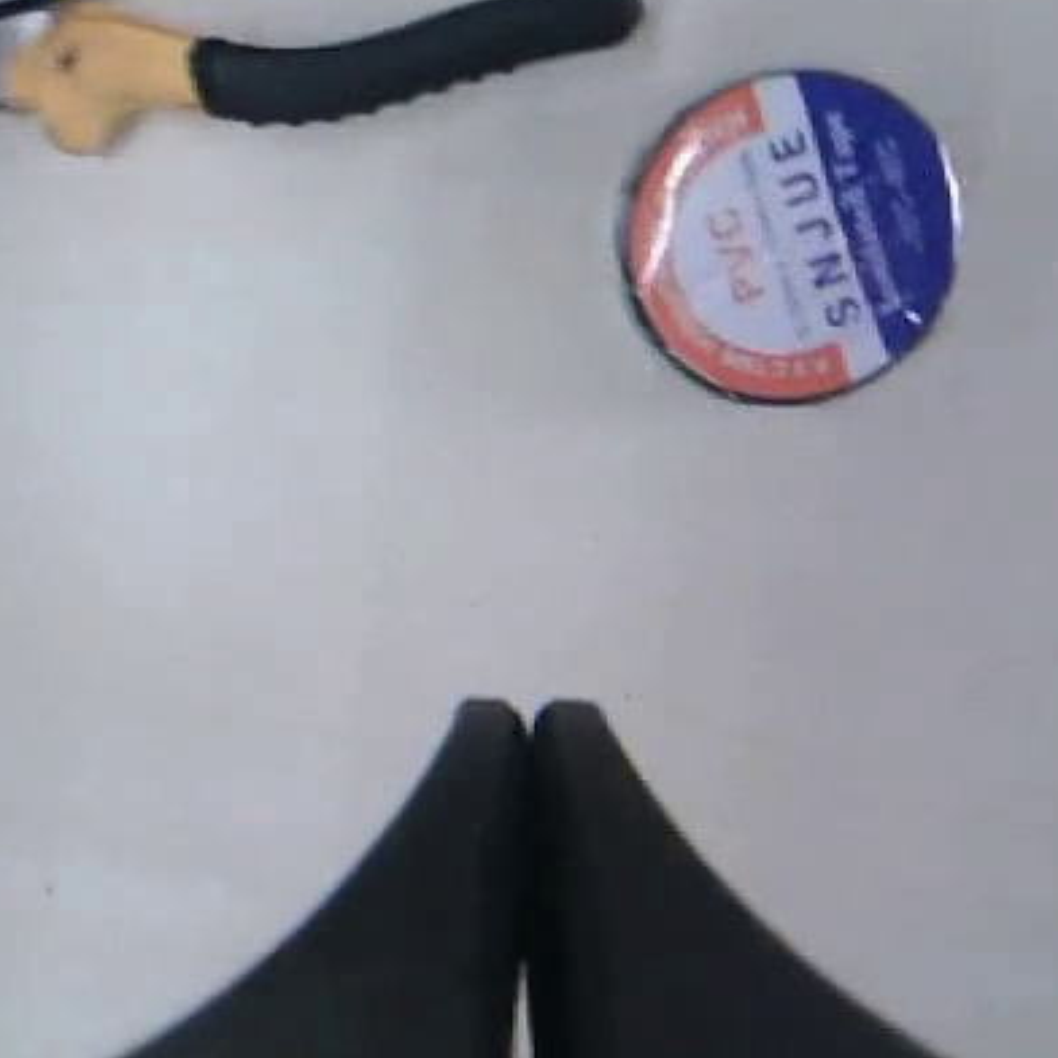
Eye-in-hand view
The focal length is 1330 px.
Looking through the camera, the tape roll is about 0.21 metres away.
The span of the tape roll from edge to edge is 0.05 metres.
